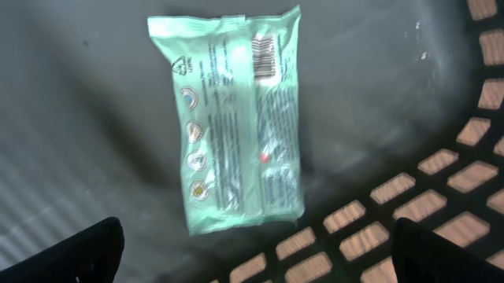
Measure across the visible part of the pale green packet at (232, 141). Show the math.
Actual size ~ 12.7 cm
Opposite edges: (224, 17), (238, 225)
Size in pixels = sqrt((238 - 224)**2 + (225 - 17)**2) = 208 px
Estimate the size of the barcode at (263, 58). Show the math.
Actual size ~ 2.3 cm
Opposite edges: (262, 37), (265, 79)
Size in pixels = sqrt((265 - 262)**2 + (79 - 37)**2) = 42 px
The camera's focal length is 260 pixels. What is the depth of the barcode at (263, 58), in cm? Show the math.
Distance from the camera = focal length * actual size / size in pixels = 260 * 2.3 / 42 = 14.2 cm
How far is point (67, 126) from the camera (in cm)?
16.2
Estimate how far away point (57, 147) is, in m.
0.164
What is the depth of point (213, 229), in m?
0.165
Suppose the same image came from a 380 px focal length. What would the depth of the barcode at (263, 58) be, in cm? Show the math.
Distance from the camera = focal length * actual size / size in pixels = 380 * 2.3 / 42 = 20.8 cm
